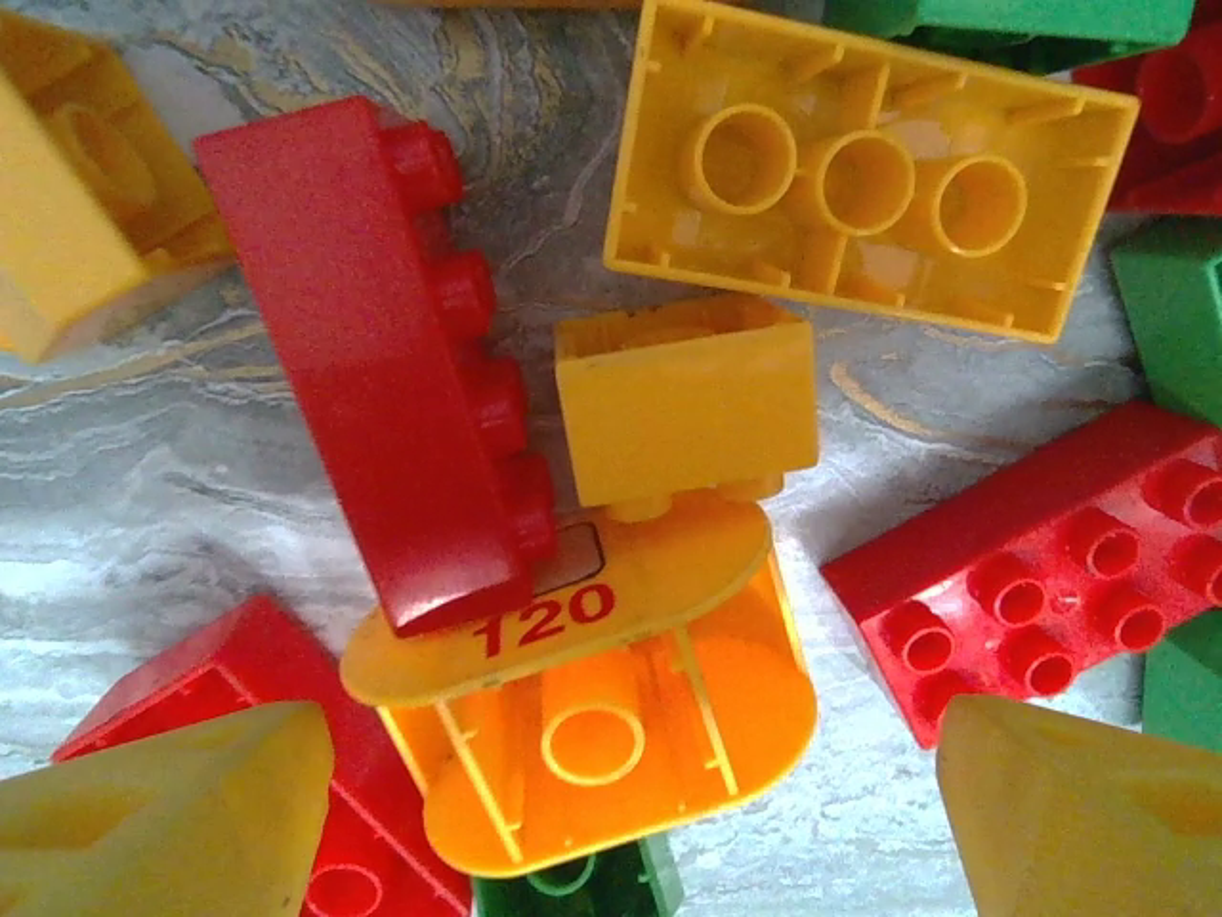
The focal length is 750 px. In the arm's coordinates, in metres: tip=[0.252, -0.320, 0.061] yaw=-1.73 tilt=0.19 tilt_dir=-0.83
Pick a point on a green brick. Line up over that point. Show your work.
Green brick: pixel (631, 879)
Spot straight below the gripper: (627, 722)
Gap right in the image ~ 0.002 m
Gap up in the image ~ -0.045 m
Image right, in the arm's axes = (cos(yaw), sin(yaw)) = (cos(-1.73), sin(-1.73)) = (-0.159, -0.987)
Image up, in the arm's axes = (-sin(yaw), cos(yaw)) = (0.987, -0.159)
Move = gap right * image right + gap up * image up = 0.002 * (-0.159, -0.987) + (-0.045) * (0.987, -0.159) = (-0.045, 0.005) m
Goal = tip + move = (0.252, -0.320) + (-0.045, 0.005) = (0.207, -0.315) m
Distance to move = sqrt((-0.045)**2 + 0.005**2) = 0.045 m
Lined up before the move (within 0.02 m)? 0.045 >= 0.02, so no
